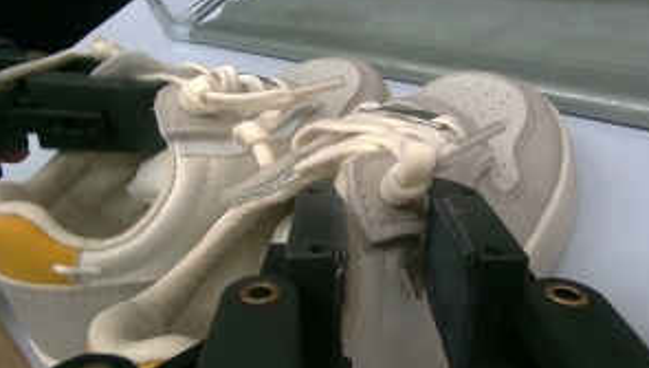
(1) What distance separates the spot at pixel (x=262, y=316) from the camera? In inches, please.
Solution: 2.5 in
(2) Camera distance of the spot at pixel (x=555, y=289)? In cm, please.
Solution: 6.9 cm
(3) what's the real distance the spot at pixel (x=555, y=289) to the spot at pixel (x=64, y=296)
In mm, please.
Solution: 107 mm
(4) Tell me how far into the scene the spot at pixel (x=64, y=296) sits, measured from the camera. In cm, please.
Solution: 11.5 cm
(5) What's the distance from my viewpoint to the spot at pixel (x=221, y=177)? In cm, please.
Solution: 11.4 cm
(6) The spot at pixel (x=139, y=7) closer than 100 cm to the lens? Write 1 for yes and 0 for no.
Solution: 1
